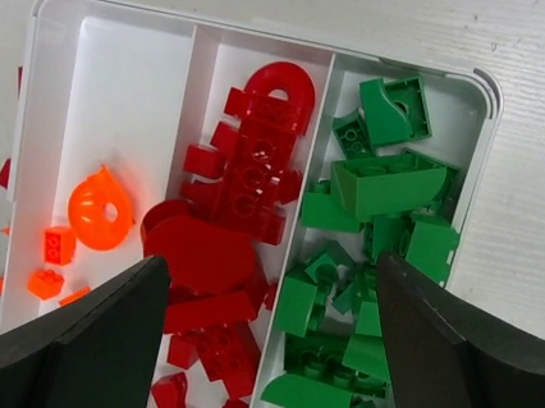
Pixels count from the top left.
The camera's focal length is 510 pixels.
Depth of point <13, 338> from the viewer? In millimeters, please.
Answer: 89
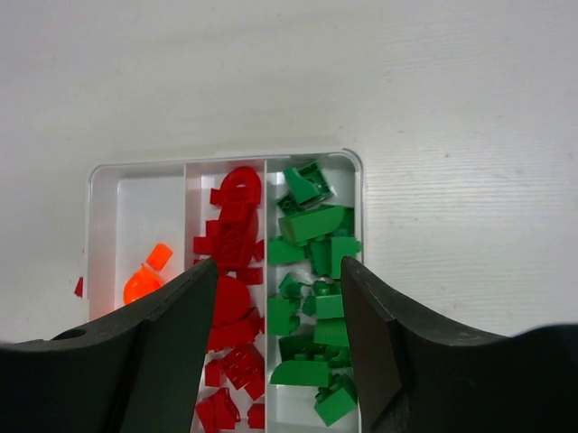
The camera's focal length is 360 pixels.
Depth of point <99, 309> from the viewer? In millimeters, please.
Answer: 358
